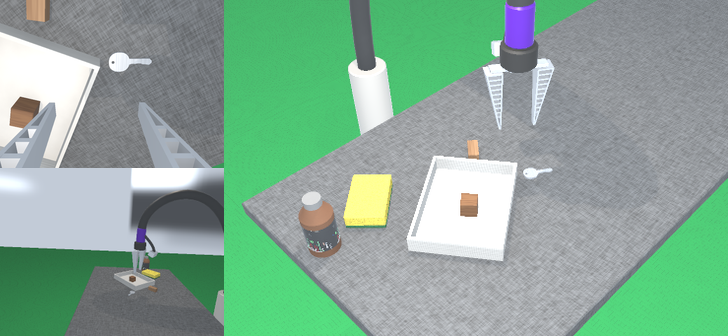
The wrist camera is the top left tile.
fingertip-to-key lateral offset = right 38 mm
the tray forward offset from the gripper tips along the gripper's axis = 118 mm
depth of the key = 228 mm
